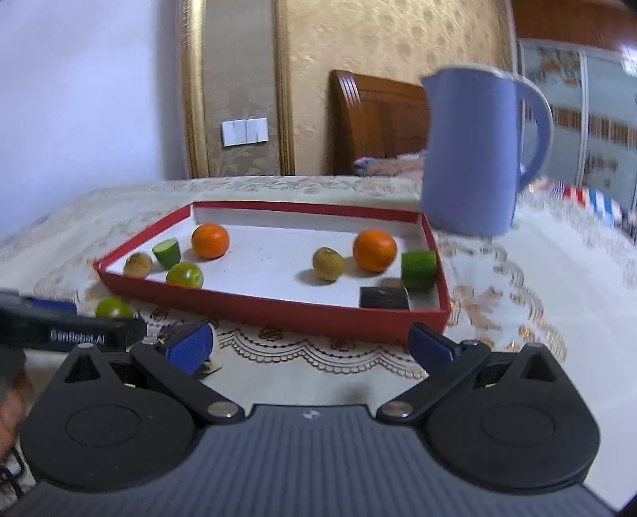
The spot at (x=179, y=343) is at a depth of 95 mm.
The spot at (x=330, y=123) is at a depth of 1232 mm.
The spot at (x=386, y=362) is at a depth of 184 mm.
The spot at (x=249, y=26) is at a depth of 840 mm.
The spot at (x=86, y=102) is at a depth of 684 mm.
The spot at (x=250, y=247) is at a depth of 339 mm.
